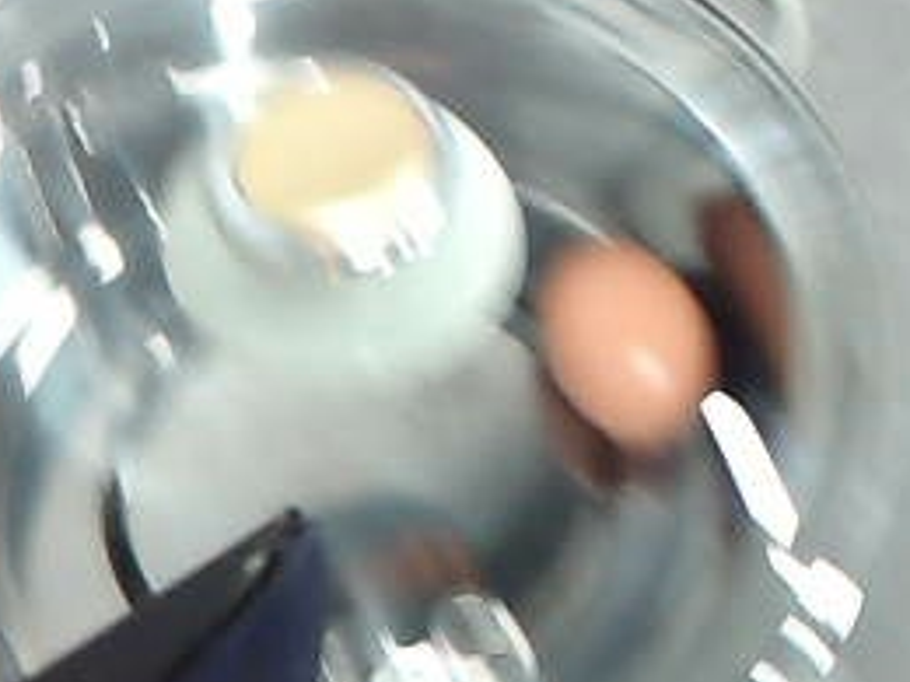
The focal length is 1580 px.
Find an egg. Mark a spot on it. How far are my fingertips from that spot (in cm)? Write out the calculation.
Where the fingertips would meet: at (644, 556), depth ≈ 13.3 cm
Egg: at (624, 320), depth ≈ 41.9 cm
Forward = object depth − fingertip depth = 41.9 − 13.3 = 28.6 cm
Right of the fingertips ≈ -0.5 cm
Down from the fingertips ≈ -0.5 cm
Straight-line distance = √(forward² + right² + down²) = √(28.6² + (-0.5)² + (-0.5)²) = 28.6 cm
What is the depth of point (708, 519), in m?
0.407
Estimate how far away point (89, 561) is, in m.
0.411
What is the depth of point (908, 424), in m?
0.498
